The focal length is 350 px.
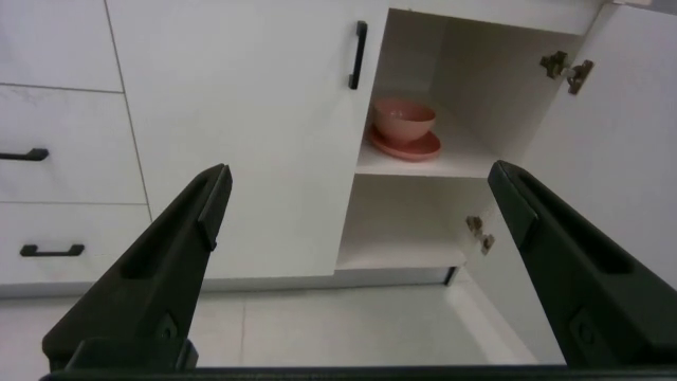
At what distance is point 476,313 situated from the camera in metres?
0.92

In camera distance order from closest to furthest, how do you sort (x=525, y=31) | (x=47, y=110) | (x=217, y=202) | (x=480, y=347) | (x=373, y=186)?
(x=217, y=202) → (x=47, y=110) → (x=525, y=31) → (x=480, y=347) → (x=373, y=186)

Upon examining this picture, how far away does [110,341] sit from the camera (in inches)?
2.54

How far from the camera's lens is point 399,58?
3.426 feet

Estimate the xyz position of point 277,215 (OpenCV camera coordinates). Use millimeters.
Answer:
(-123, 42, 687)

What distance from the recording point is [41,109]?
0.51 meters

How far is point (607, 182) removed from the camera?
575mm

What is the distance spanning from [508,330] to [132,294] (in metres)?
1.01

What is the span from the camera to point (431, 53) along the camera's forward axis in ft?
3.45

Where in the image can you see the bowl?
(403, 114)

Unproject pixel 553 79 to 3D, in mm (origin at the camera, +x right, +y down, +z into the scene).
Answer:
(402, -215, 652)

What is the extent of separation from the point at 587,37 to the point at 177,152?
725 millimetres

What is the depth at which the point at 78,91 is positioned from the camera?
50.2cm

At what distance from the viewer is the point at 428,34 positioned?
1.01 metres

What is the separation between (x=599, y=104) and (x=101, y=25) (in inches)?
30.24

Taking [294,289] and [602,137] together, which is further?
[294,289]

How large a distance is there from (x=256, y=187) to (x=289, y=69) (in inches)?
8.80

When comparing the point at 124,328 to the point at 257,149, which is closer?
the point at 124,328
